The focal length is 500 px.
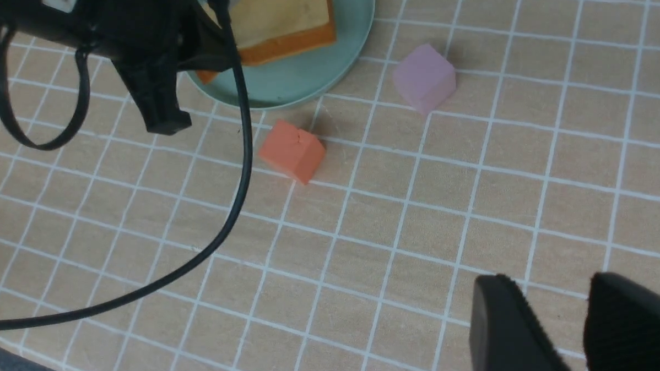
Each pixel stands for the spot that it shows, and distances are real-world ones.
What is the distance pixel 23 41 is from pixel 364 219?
1.431 ft

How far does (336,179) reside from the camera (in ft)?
1.349

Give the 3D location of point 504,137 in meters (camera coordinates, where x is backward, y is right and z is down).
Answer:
(-0.384, 0.136, -0.037)

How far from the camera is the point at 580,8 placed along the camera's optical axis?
0.401 m

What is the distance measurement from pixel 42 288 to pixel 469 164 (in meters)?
0.384

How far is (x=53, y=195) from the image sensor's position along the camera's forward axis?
482 millimetres

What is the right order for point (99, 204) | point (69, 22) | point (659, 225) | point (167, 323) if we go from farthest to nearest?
point (99, 204), point (167, 323), point (659, 225), point (69, 22)

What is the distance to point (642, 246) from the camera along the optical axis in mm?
335

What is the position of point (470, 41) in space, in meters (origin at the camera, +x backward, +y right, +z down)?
(-0.418, 0.118, -0.121)

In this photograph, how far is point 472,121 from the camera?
395mm

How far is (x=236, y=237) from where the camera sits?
418 mm

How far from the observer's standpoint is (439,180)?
0.388m

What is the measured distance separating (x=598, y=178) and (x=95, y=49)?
0.347 metres

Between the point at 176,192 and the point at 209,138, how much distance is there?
56mm

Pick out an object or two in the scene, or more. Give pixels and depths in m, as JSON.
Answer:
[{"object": "toast", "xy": [283, 18], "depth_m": 0.400}, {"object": "plate", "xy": [315, 68], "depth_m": 0.446}]

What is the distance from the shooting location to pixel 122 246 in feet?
1.457

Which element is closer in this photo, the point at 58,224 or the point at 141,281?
the point at 141,281

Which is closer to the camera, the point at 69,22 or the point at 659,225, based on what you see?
the point at 69,22
